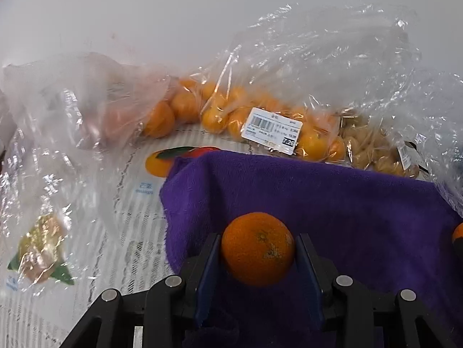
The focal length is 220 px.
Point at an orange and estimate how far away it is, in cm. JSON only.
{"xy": [258, 248], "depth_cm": 10.6}
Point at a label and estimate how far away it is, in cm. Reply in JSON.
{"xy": [276, 131], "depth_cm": 22.7}
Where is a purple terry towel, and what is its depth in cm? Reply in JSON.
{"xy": [384, 229], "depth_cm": 19.2}
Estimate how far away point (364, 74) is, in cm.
23.7
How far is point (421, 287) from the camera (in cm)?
15.1
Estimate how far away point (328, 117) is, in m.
0.247
